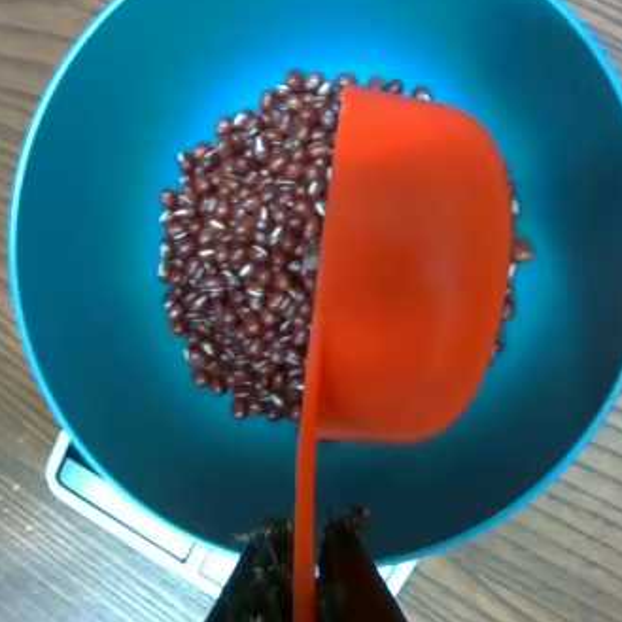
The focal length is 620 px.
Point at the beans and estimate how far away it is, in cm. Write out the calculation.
Position in the image: (235, 273)
Edges: (215, 393), (267, 90)
Size in pixels = √((267 - 215)² + (393 - 90)²) = 307 px
Actual size ≈ 10.5 cm
Distance from the camera = focal length · actual size / size in pixels = 620 · 10.5 / 307 = 21.2 cm
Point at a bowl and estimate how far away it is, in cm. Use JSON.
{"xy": [70, 348], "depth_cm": 17.9}
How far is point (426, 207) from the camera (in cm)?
10.5
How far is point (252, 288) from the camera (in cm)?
20.3
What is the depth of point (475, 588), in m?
0.251
